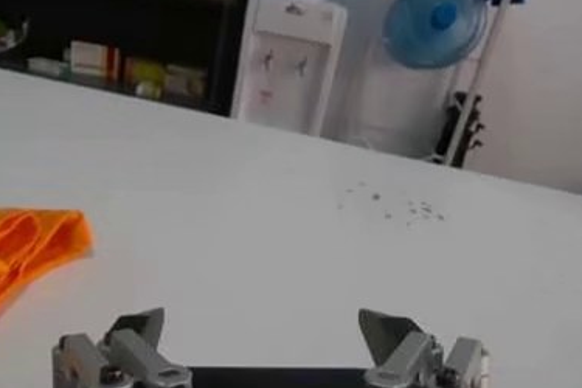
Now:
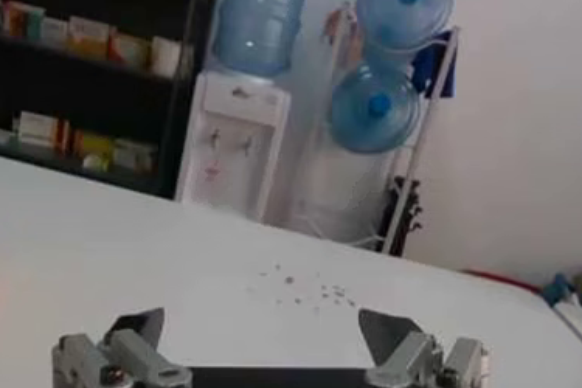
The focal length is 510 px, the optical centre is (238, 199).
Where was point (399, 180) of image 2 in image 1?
[460, 96]
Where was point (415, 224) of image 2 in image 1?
[475, 141]
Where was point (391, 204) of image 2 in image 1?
[451, 121]
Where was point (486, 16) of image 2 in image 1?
out of view
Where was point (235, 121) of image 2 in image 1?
[289, 41]
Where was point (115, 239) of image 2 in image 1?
[202, 161]
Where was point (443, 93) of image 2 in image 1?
out of view
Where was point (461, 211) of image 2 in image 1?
[525, 127]
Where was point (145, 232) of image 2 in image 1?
[228, 153]
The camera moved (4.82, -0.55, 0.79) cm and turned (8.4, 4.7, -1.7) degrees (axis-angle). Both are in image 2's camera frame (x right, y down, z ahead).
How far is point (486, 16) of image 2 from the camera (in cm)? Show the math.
In image 1: out of view, so can't triangulate
Estimated depth ≈ 178.4 cm
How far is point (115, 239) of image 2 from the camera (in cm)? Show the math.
In image 1: (202, 161)
Lens distortion: small
Without the rotation = (202, 161) rotated by (-8.4, -4.7, 1.7) degrees = (160, 234)
Disparity in x = 160 − 115 = 45 px
Pixels from centre = 160 − 238 = -78 px
Depth = (focal length × move right − pixels from centre × move ahead) / disparity = (510 × 4.82 − (-78) × 0.79) / 45 = (2458.2 − (-61.62)) / 45 = 2519.82 / 45 = 56.0 cm
